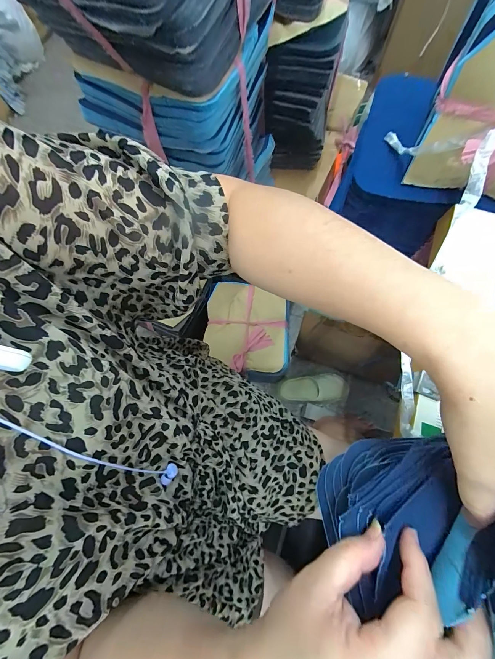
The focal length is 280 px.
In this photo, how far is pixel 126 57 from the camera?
341 mm

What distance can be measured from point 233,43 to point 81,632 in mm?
601

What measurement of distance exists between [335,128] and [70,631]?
972 millimetres

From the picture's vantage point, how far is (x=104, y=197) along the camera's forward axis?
7.67 inches

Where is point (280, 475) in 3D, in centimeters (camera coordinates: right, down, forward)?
(5.0, 22.4, 42.2)

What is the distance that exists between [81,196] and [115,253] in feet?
0.141

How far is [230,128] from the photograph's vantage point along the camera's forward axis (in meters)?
0.408

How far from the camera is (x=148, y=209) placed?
21.1 centimetres

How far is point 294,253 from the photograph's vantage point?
201mm

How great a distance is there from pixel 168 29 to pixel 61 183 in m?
0.230

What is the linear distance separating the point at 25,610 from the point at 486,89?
55.5 centimetres

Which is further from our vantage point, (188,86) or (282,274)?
(188,86)

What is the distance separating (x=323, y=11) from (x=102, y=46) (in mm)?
340

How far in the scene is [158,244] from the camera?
8.76 inches

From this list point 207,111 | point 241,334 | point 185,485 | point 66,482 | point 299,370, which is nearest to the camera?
point 66,482

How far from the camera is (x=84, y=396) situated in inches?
7.96

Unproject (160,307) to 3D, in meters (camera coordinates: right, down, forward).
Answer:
(-0.097, -0.025, 0.307)

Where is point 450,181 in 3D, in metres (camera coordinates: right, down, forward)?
(0.258, -0.188, 0.350)

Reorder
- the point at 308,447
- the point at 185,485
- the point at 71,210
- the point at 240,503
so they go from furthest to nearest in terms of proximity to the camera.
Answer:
1. the point at 308,447
2. the point at 240,503
3. the point at 185,485
4. the point at 71,210

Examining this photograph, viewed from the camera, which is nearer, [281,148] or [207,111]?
[207,111]

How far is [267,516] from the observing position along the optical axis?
43.7 centimetres

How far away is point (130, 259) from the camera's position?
224 millimetres

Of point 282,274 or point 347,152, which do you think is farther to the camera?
point 347,152
